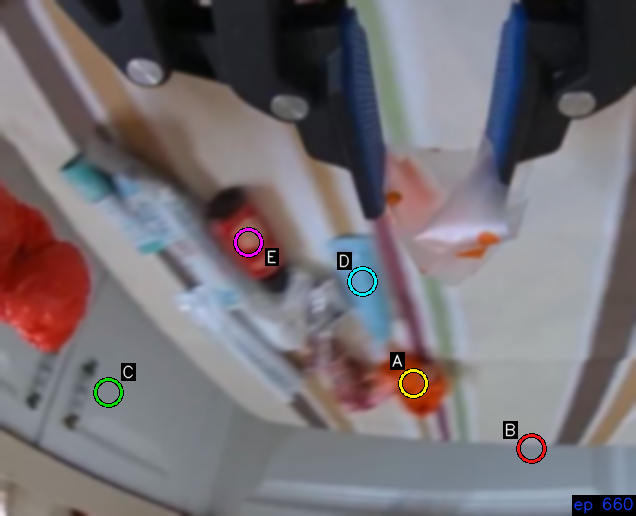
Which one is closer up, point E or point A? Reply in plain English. In this photo, of point E and point A, the one closer to the camera is point E.
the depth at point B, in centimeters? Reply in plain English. Point B appears at a camera distance of 62.5 centimetres.
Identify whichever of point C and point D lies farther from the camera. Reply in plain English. Between point D and point C, the one that lies farther from the camera is point C.
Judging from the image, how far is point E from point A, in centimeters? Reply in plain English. The estimated distance from point A to point E is 16.6 centimetres.
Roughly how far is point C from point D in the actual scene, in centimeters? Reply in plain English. The real-world distance between point C and point D is approximately 64.3 centimetres.
